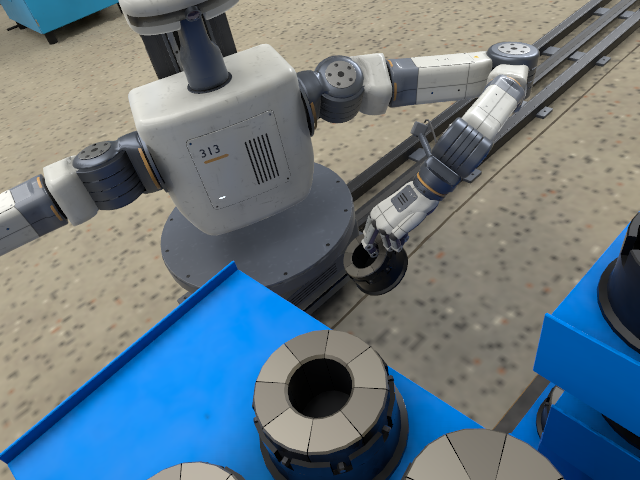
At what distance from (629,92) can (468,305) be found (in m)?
1.081

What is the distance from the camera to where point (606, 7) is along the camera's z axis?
2.162 metres

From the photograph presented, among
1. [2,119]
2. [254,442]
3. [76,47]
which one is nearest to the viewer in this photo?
[254,442]

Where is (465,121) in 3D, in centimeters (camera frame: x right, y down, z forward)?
(22.0, -17.9, 74.7)

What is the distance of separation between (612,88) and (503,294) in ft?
3.353

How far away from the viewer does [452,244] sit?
131.9cm

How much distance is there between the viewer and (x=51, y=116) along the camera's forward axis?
7.828ft

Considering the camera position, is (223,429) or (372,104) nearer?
(223,429)

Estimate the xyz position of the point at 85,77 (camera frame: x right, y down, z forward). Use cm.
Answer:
(-127.1, -88.1, 267.6)

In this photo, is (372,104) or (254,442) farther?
(372,104)

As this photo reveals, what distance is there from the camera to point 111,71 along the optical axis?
2.671 m

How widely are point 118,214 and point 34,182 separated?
90.8 centimetres

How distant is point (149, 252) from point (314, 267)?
2.403ft

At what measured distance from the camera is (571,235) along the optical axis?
126.8 centimetres

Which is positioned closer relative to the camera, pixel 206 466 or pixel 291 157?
pixel 206 466

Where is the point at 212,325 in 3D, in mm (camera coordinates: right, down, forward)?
(-102, 81, 469)

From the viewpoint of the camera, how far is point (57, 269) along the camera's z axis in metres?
1.541

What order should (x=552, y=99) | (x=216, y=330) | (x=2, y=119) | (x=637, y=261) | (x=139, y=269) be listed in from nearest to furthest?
1. (x=637, y=261)
2. (x=216, y=330)
3. (x=139, y=269)
4. (x=552, y=99)
5. (x=2, y=119)

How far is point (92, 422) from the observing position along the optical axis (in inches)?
16.41

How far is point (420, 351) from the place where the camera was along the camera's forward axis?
1.105 m

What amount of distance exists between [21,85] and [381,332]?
8.704ft

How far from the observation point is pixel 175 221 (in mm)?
1178

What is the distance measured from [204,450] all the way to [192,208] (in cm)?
60.3
